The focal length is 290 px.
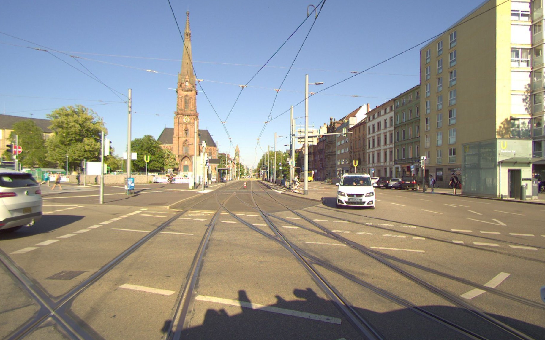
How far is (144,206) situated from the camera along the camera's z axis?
530 inches

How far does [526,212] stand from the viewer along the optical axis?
11.8 meters

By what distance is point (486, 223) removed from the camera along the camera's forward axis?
9.31 m

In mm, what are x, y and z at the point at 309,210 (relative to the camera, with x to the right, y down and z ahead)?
(1637, 1704, 12918)

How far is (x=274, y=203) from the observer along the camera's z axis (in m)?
16.1

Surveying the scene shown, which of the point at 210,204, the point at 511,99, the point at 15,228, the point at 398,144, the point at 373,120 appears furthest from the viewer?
the point at 373,120

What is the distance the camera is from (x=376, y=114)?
67524 mm

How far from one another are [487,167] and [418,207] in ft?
40.3

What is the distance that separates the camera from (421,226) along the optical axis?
882cm

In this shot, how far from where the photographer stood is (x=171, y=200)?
15811 millimetres

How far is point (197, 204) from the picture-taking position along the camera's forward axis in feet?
49.9

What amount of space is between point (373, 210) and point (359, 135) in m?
68.1

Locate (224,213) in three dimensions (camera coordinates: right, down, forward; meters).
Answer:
(-1.87, 1.65, 11.47)

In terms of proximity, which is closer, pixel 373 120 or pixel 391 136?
pixel 391 136

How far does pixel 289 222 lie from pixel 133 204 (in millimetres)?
8815

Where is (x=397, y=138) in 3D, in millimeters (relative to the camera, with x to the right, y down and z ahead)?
(24671, -5961, 57718)

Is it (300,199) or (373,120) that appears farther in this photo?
(373,120)

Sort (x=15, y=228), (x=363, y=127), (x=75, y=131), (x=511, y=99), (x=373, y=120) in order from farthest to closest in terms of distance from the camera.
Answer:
(x=75, y=131) → (x=363, y=127) → (x=373, y=120) → (x=511, y=99) → (x=15, y=228)

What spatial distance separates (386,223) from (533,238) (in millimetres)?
3470

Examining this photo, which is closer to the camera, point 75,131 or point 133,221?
point 133,221

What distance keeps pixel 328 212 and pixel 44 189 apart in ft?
30.6

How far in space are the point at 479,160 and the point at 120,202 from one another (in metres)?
25.1

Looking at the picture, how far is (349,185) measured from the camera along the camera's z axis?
14448 mm
